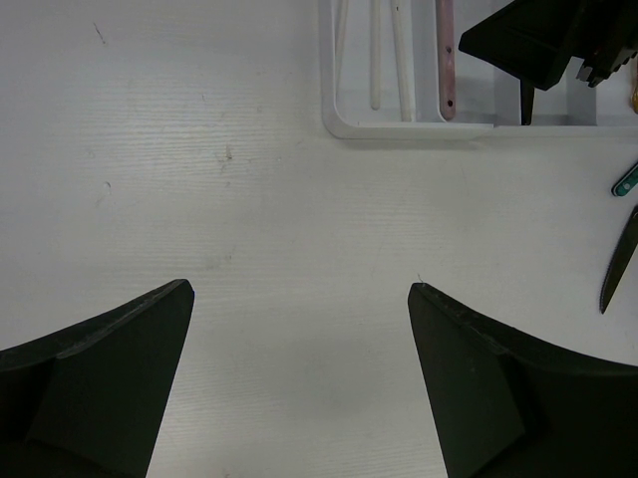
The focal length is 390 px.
Centering the tool tip on the white tray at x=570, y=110 calls for a sideways translation of 251 millimetres right.
Along the gripper's pointing direction, the white tray lies ahead of the fingertips by 257 millimetres.
